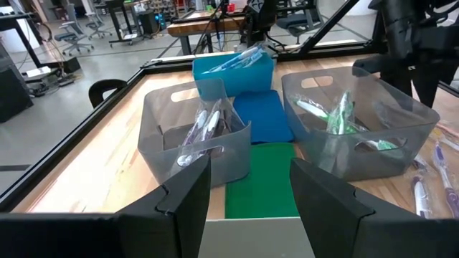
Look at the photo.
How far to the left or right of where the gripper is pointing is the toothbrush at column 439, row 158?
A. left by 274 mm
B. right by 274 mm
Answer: B. right by 274 mm
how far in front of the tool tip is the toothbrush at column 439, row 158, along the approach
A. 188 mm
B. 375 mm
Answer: A. 188 mm
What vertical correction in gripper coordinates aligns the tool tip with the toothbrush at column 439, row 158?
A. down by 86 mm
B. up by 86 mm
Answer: A. down by 86 mm
